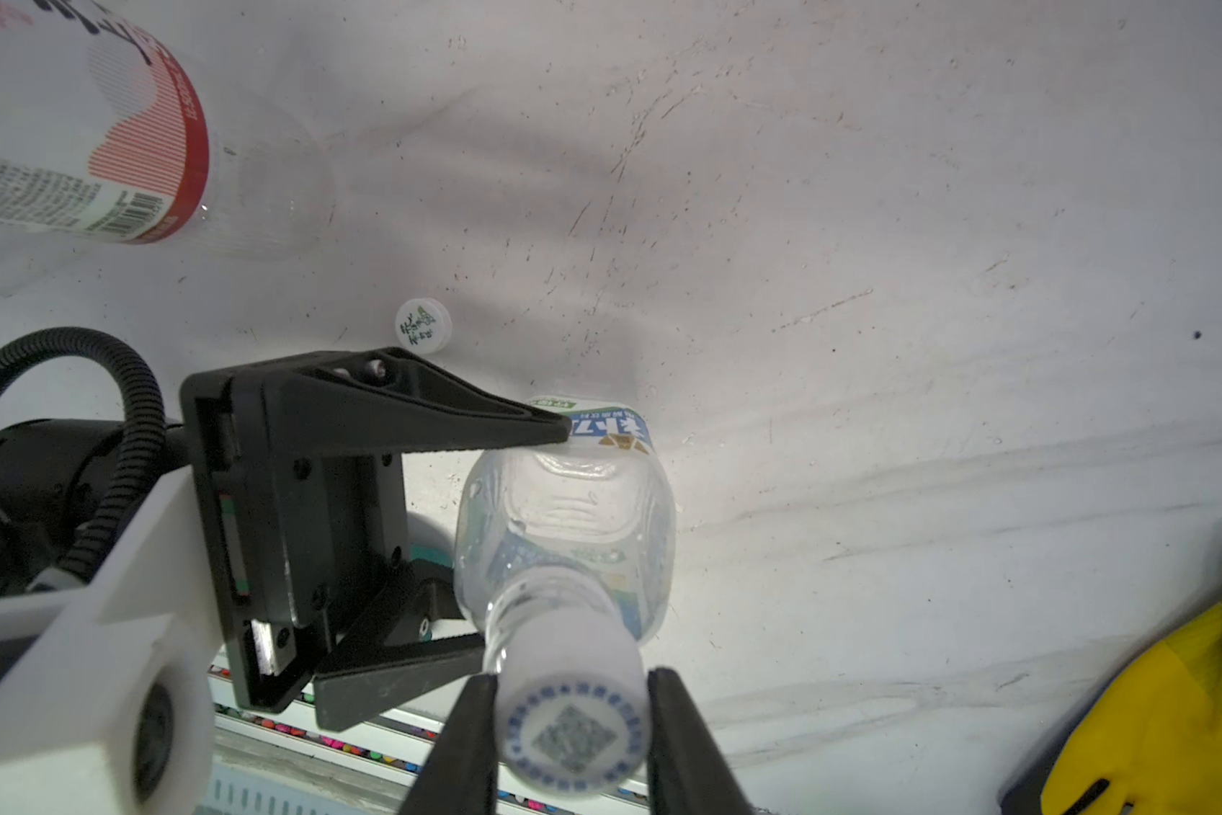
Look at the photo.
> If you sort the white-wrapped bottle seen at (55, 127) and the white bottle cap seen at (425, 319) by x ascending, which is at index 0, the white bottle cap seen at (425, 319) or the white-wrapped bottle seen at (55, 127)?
the white-wrapped bottle
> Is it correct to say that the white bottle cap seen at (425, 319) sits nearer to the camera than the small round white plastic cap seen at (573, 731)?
no
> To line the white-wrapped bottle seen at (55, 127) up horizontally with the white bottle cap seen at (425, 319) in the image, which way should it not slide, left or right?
left
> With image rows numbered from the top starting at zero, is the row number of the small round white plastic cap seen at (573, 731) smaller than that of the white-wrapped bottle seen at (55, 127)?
no
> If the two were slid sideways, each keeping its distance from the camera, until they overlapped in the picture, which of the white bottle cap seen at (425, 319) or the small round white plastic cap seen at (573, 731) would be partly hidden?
the white bottle cap
